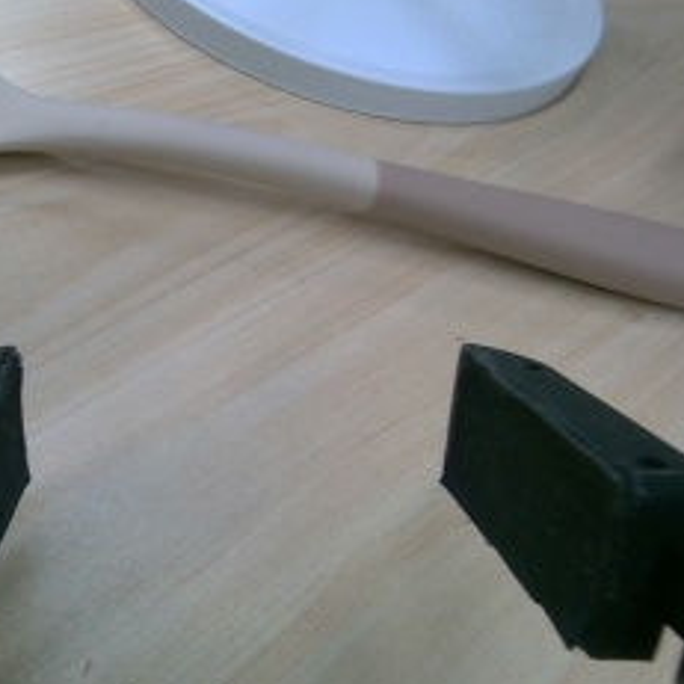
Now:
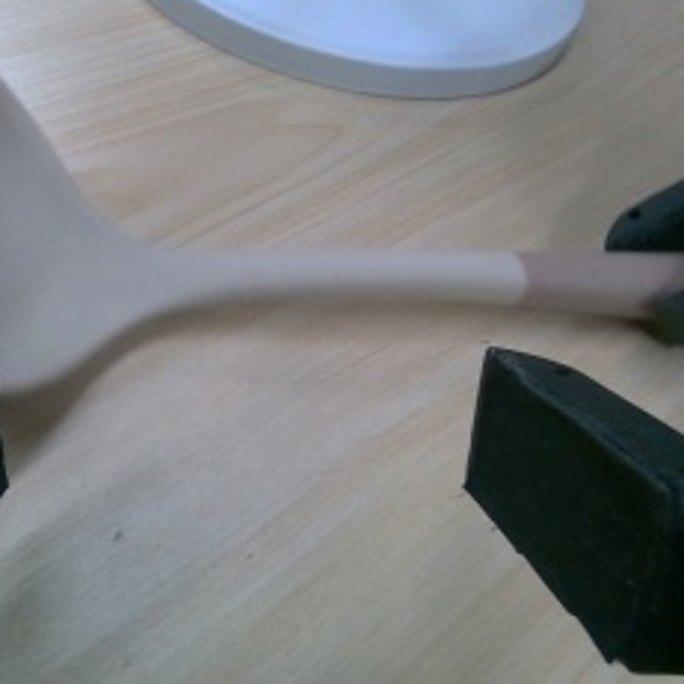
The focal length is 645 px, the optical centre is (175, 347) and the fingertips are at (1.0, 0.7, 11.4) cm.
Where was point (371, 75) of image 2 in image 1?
[373, 94]
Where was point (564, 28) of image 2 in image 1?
[583, 51]
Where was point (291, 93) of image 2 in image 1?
[293, 113]
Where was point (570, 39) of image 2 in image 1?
[587, 64]
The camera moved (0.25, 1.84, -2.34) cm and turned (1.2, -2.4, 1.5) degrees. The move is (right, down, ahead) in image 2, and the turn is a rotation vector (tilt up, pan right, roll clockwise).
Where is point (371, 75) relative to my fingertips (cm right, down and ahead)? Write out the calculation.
Same point in image 1: (373, 94)
Lens distortion: small
Corrected for the turn = (373, 94) rotated by (-1.2, 2.4, -1.5) degrees = (395, 101)
Disparity in y = 101 - 75 = 26 px
Pixels from centre = 101 - 347 = -246 px
Depth = (focal length * move down - pixels from centre * move ahead) / disparity = (645 * 1.84 - (-246) * (-2.34)) / 26 = (1186.8 - 575.64) / 26 = 611.16 / 26 = 23.5 cm
Right of the camera = (x - centre x) * depth / focal length = (371 - 175) * 23.5 / 645 = 7.1 cm
Down from the camera = (y - centre y) * depth / focal length = (75 - 347) * 23.5 / 645 = -9.9 cm
Offset = (right, down, depth) - fingertips = (7.1, -9.9, 23.5) - (1.0, 0.7, 11.4) = (6.1, -10.6, 12.1) cm
Between the fingers? no
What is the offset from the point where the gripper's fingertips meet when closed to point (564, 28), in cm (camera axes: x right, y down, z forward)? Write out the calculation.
Same point in image 1: (583, 51)
Lens distortion: small
Corrected for the turn = (583, 51) rotated by (-1.2, 2.4, -1.5) degrees = (610, 48)
Disparity in x = 610 - 564 = 46 px
Pixels from centre = 610 - 175 = 435 px
Depth = (focal length * move right - pixels from centre * move ahead) / disparity = (645 * 0.25 - 435 * (-2.34)) / 46 = (161.25 - (-1017.9)) / 46 = 1179.15 / 46 = 25.6 cm
Right of the camera ~ 15.6 cm
Down from the camera ~ -12.8 cm
Offset = (right, down, depth) - fingertips = (15.6, -12.8, 25.6) - (1.0, 0.7, 11.4) = (14.6, -13.5, 14.2) cm
Between the fingers? no
